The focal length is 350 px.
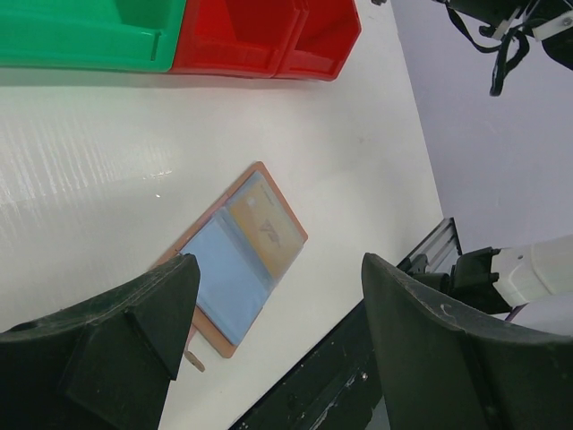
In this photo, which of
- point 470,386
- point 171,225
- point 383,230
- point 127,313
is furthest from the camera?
point 383,230

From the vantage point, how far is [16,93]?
210mm

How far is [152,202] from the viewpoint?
0.266 m

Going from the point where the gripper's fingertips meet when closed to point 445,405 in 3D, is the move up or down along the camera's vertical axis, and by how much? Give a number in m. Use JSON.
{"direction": "down", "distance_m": 0.021}

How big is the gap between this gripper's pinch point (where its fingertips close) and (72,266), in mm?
152

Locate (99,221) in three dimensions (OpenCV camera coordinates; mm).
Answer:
(-129, 2, 236)

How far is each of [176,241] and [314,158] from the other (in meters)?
0.216

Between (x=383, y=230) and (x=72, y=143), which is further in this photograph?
(x=383, y=230)

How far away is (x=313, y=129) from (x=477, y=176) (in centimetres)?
47.3

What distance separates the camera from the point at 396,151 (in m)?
0.620

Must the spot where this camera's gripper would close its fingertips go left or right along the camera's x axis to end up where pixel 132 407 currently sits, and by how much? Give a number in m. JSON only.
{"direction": "left", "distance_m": 0.035}

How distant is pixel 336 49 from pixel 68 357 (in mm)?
436

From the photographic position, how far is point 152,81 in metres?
0.279

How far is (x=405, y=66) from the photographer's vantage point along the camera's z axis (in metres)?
0.713

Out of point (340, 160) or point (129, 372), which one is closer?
point (129, 372)

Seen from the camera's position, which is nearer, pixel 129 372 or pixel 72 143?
pixel 129 372

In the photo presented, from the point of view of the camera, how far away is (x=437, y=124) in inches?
29.44

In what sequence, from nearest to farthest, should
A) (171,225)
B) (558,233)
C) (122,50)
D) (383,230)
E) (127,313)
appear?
(127,313) → (122,50) → (171,225) → (383,230) → (558,233)

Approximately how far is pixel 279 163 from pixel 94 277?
8.48 inches

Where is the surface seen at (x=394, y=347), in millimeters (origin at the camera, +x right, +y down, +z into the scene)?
(30, 37, 100)

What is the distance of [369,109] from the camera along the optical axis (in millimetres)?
561

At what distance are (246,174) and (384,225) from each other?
28.5 cm

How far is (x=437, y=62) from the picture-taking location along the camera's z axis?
2.336ft

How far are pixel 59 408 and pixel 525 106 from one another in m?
0.797

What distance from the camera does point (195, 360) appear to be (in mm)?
263

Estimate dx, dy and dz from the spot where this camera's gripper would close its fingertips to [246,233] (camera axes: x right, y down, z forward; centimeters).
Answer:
(-3.6, -0.2, 17.5)

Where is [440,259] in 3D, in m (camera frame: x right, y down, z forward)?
(0.302, 0.083, 0.705)
